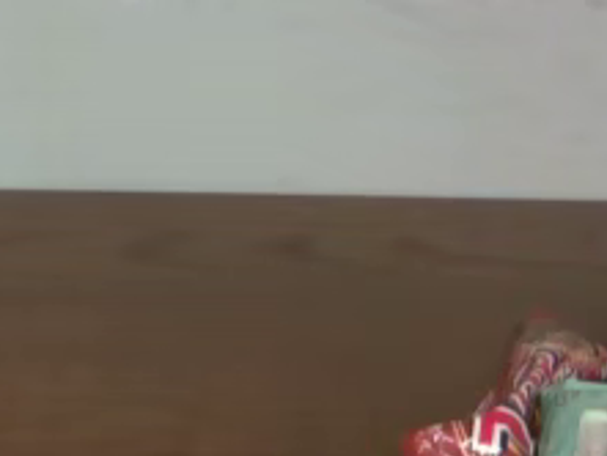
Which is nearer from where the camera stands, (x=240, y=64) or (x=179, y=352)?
(x=179, y=352)

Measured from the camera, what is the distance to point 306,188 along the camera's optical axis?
0.632m

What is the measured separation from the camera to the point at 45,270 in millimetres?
498

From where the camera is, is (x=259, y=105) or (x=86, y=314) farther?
(x=259, y=105)

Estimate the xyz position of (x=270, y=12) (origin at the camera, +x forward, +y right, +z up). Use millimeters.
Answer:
(577, -23, 132)

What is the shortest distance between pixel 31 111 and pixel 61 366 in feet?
0.738

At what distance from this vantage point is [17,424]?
1.211 feet

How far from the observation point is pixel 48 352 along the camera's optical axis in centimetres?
42.2

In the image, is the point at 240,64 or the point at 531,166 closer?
the point at 240,64

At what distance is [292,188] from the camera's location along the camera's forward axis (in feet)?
2.067

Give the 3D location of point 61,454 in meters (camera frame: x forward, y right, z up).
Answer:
(0.354, -0.099, -0.094)

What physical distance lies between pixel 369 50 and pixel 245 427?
0.967 feet

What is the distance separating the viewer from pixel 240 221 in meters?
0.583

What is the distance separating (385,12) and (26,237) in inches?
10.30

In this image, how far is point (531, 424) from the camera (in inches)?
14.69

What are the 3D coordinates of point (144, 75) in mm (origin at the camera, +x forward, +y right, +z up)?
(578, -103, 98)

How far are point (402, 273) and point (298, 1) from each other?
18.0 cm

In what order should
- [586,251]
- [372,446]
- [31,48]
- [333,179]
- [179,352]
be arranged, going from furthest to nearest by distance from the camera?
[333,179], [586,251], [31,48], [179,352], [372,446]

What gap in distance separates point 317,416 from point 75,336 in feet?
0.421

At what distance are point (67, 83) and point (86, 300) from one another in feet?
0.560

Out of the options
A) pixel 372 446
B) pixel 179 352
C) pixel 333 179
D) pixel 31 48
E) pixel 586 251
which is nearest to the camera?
pixel 372 446

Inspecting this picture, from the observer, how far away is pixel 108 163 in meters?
0.599

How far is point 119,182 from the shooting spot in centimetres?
60.7
